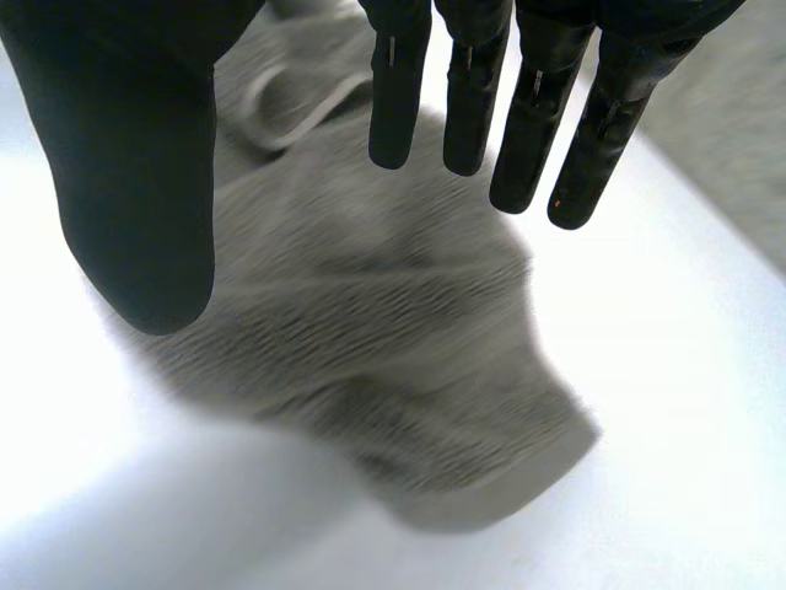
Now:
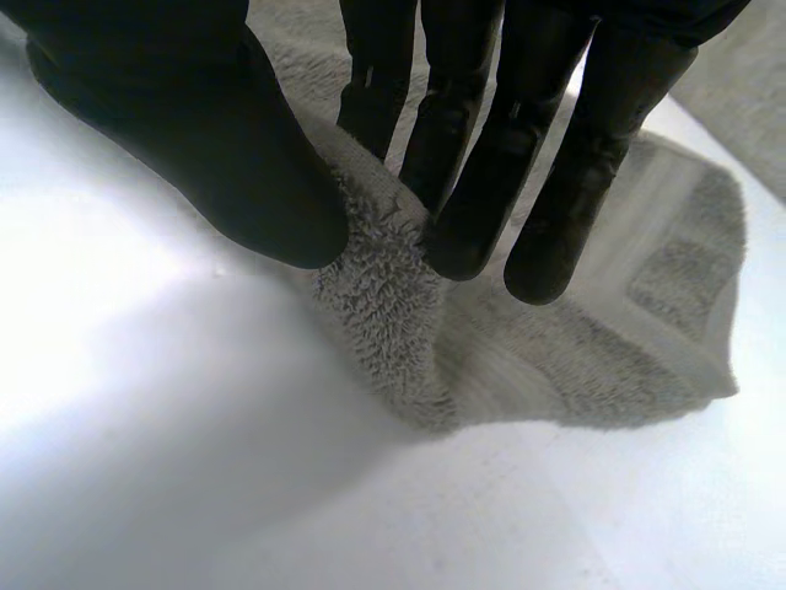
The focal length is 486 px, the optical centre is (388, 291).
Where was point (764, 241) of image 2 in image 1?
[714, 265]
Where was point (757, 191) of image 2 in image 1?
[711, 217]
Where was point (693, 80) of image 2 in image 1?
[653, 114]
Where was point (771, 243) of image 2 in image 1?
[721, 267]
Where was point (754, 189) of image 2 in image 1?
[708, 216]
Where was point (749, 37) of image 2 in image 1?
[700, 78]
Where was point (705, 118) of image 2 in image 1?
[665, 149]
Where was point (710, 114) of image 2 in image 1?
[669, 146]
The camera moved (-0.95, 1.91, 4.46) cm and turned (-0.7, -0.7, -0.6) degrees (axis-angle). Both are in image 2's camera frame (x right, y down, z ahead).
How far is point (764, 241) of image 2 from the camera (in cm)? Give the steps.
Match in image 1: (714, 265)
Lens distortion: small
Without the rotation = (714, 265) rotated by (0.7, 0.7, 0.6) degrees = (723, 262)
Disparity in x = 723 − 764 = -41 px
Pixels from centre = 723 − 388 = 335 px
Depth = (focal length × move right − pixels from centre × move ahead) ÷ disparity = (486 × (-0.95) − 335 × 4.46) ÷ (-41) = (-461.7 − 1494.1) ÷ (-41) = -1955.8 ÷ (-41) = 47.7 cm
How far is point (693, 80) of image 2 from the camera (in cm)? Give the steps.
Match in image 1: (653, 114)
Lens distortion: small
Without the rotation = (653, 114) rotated by (0.7, 0.7, 0.6) degrees = (664, 109)
Disparity in x = 664 − 693 = -29 px
Pixels from centre = 664 − 388 = 276 px
Depth = (focal length × move right − pixels from centre × move ahead) ÷ disparity = (486 × (-0.95) − 276 × 4.46) ÷ (-29) = (-461.7 − 1230.96) ÷ (-29) = -1692.66 ÷ (-29) = 58.4 cm
